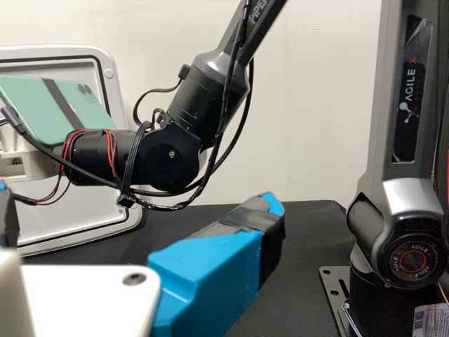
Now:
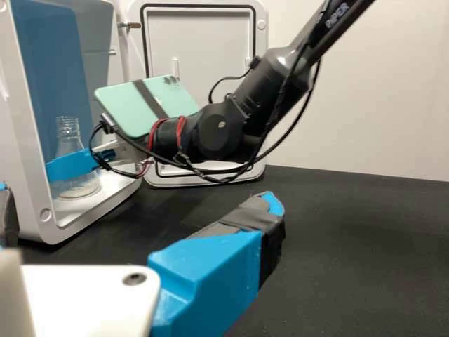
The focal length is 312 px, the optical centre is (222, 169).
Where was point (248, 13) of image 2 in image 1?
[91, 63]
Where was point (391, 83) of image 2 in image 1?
[251, 119]
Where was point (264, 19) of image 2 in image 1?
[111, 68]
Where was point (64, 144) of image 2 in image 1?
out of view
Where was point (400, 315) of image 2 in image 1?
out of view
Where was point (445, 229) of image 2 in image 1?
[301, 257]
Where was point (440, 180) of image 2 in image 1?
[309, 201]
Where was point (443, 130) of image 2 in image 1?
[302, 156]
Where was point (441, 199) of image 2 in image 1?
[304, 223]
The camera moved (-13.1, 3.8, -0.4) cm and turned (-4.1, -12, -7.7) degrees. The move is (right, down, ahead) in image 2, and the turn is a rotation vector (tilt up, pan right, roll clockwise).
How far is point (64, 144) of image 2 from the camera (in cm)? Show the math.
In image 1: out of view, so can't triangulate
Depth by eye: about 53.8 cm
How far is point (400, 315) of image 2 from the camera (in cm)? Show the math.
In image 1: out of view, so can't triangulate
Depth by eye: about 33.2 cm
